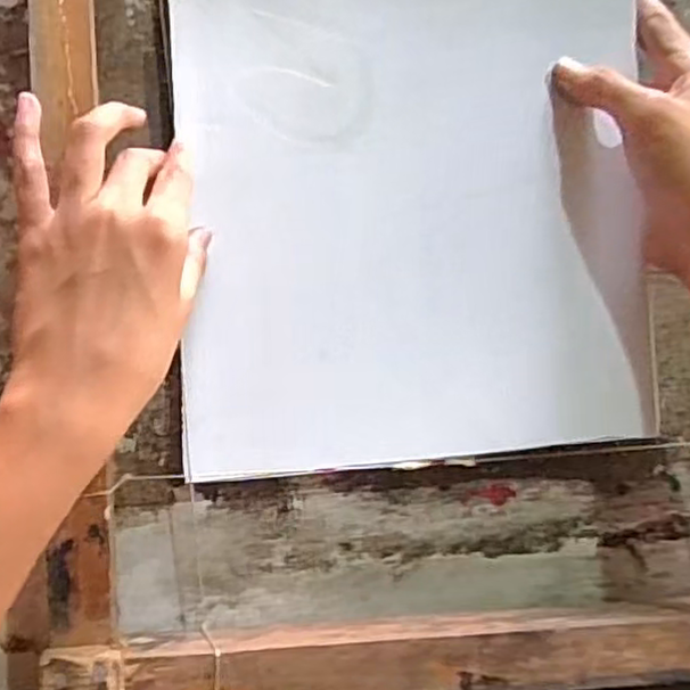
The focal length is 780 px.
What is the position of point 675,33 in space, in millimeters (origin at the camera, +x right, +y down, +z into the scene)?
(148, -143, 405)

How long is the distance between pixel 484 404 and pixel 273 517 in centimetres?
11.7

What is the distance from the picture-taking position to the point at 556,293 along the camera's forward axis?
406 mm

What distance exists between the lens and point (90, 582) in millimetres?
306

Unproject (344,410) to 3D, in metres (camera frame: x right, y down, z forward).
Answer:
(-0.003, 0.033, 0.387)

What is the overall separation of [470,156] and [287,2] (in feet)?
0.390

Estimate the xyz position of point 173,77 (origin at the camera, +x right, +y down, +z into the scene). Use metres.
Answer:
(-0.086, -0.129, 0.379)

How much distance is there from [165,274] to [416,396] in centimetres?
15.0

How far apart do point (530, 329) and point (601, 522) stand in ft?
0.348

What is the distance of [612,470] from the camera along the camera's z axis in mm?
433

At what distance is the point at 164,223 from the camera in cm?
30.2

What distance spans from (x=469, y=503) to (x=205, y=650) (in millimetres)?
156

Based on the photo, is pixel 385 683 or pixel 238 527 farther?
pixel 238 527

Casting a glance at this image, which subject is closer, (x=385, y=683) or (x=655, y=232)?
(x=385, y=683)

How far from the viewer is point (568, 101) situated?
41.0 centimetres

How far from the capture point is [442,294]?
40.6 cm

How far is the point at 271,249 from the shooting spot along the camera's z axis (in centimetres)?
38.2

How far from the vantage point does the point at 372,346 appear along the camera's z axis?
0.397 m

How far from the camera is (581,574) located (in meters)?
0.416

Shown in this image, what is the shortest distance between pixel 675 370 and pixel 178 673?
297 millimetres

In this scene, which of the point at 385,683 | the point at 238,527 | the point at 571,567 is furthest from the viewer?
the point at 571,567

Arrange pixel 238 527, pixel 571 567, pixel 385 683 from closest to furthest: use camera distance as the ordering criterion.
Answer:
pixel 385 683 → pixel 238 527 → pixel 571 567
